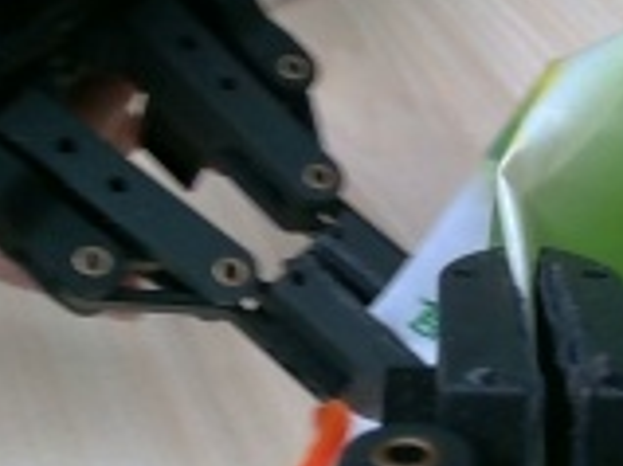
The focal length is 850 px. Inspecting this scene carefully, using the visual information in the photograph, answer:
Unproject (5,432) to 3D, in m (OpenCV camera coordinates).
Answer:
(-0.096, 0.064, 0.286)

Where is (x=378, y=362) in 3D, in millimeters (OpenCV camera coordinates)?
(12, 23, 150)

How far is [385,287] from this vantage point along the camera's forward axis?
158 millimetres

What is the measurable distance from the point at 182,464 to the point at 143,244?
135mm

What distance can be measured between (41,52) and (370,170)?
16.7cm

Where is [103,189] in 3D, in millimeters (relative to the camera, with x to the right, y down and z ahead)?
(-34, -7, 148)

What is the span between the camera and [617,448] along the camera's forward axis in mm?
68

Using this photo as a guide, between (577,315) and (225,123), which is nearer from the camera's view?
(577,315)

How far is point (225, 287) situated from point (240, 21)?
2.09 inches

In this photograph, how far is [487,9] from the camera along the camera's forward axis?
0.335 meters

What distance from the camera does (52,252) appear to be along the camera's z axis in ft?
0.470

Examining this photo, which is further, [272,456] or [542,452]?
[272,456]

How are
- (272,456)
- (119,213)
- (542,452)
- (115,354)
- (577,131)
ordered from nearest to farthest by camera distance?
(542,452) → (577,131) → (119,213) → (272,456) → (115,354)

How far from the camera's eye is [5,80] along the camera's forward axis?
0.152 metres

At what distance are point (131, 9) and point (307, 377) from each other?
7.4 cm

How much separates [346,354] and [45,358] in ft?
0.581

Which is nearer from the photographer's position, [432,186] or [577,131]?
[577,131]

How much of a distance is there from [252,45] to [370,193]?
0.140 metres

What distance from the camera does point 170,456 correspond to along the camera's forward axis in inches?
10.46

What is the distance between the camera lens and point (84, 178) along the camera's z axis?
0.148 metres

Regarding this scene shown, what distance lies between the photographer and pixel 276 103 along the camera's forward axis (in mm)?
164

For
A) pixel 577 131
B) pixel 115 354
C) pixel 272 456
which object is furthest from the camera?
pixel 115 354

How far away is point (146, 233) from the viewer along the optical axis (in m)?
0.147
